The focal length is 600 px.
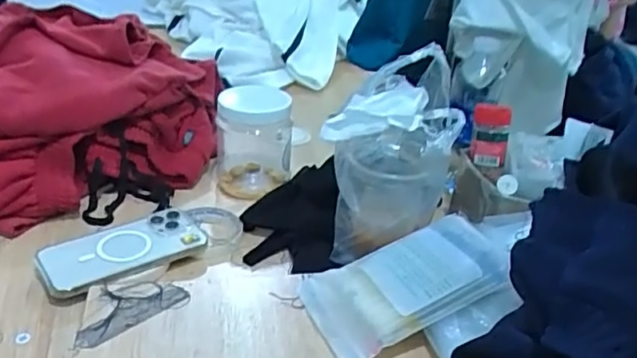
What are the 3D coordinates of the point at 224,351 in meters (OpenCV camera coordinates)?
(-0.076, 0.139, 0.480)

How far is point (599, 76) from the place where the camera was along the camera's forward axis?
0.844 meters

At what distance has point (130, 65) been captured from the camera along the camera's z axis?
2.512 feet

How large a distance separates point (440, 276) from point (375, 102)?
0.571ft

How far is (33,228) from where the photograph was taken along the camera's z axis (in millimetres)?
665

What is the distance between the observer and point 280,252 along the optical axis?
0.665 metres

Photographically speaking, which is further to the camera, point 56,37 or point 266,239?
point 56,37

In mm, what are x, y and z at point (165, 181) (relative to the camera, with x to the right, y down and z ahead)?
(-196, 4, 763)

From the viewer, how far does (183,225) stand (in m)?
0.667

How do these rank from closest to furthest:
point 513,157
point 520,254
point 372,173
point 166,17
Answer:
point 520,254 → point 372,173 → point 513,157 → point 166,17

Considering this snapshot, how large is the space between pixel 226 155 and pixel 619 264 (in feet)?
1.904

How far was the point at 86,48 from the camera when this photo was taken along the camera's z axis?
2.501ft

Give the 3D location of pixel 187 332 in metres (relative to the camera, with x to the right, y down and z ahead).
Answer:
(-0.108, 0.127, 0.494)

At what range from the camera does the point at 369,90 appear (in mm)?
584

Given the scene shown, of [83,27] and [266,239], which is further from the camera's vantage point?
[83,27]

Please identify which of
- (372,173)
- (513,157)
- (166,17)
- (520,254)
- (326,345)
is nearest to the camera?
(520,254)

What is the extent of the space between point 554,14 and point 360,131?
1.047 ft

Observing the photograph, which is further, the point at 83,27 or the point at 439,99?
the point at 83,27

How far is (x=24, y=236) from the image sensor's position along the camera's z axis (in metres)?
0.661

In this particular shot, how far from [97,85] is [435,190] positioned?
428 mm

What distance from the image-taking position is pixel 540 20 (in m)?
0.727

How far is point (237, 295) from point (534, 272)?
26.8cm
